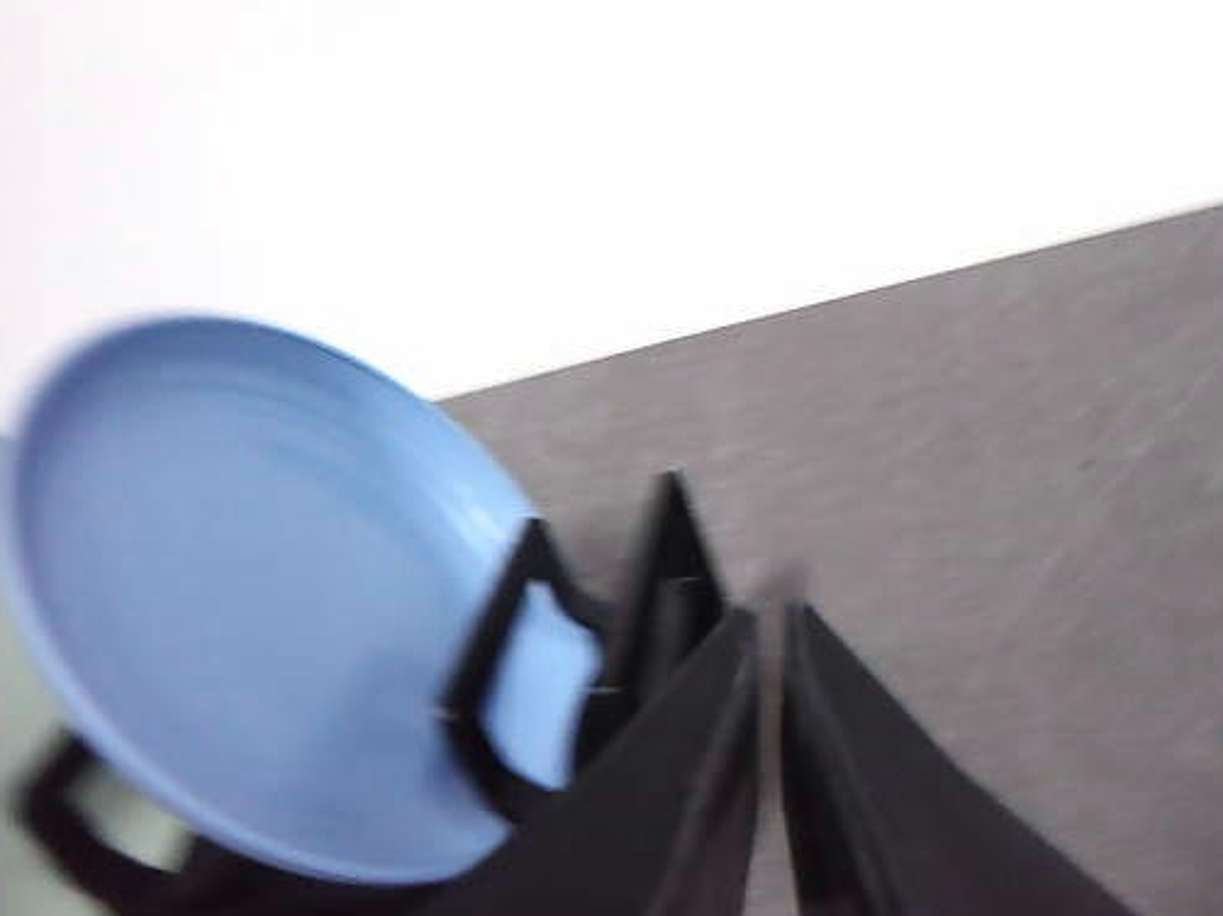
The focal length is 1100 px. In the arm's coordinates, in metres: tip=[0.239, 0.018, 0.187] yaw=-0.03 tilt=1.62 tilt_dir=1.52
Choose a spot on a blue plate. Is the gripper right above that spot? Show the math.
Blue plate: pixel (247, 578)
Spot straight below the gripper: below the image
Offset right in the image ~ -0.185 m
Offset up in the image ~ 0.202 m
Image right, in the arm's axes = (cos(yaw), sin(yaw)) = (cos(-0.03), sin(-0.03)) = (1.000, -0.030)
Image up, in the arm's axes = (-sin(yaw), cos(yaw)) = (0.030, 1.000)
Move = offset right * image right + offset up * image up = -0.185 * (1.000, -0.030) + 0.202 * (0.030, 1.000) = (-0.179, 0.208) m
Target = tip + move = (0.239, 0.018) + (-0.179, 0.208) = (0.060, 0.226) m
Distance to move = sqrt((-0.179)**2 + 0.208**2) = 0.274 m
Lined up (within 0.02 m)? 0.274 >= 0.02, so no
